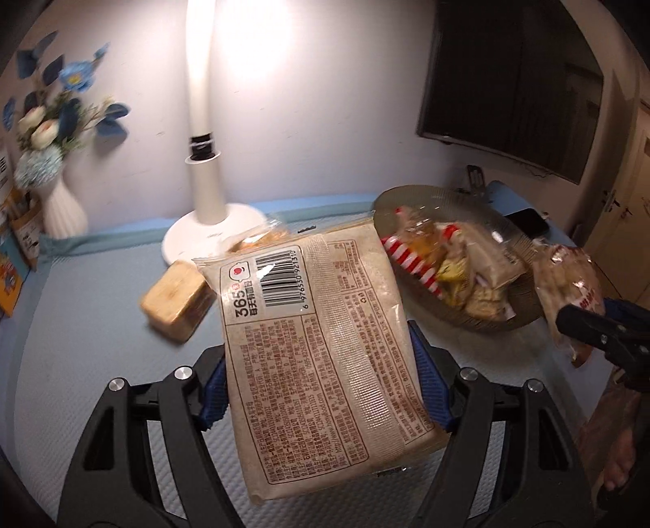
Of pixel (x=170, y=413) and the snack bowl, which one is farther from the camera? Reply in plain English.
It would be the snack bowl.
